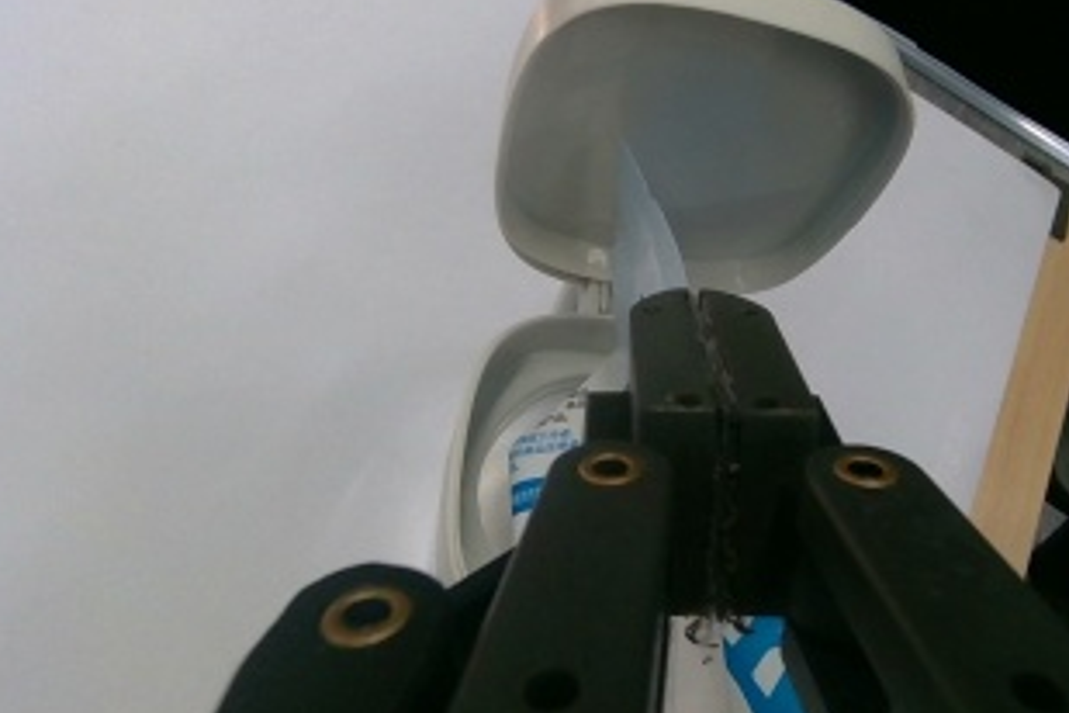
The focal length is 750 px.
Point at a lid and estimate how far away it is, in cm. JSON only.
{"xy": [690, 60], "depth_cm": 12.8}
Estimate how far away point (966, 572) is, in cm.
6.3
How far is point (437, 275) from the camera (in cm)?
28.4
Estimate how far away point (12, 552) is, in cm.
21.1
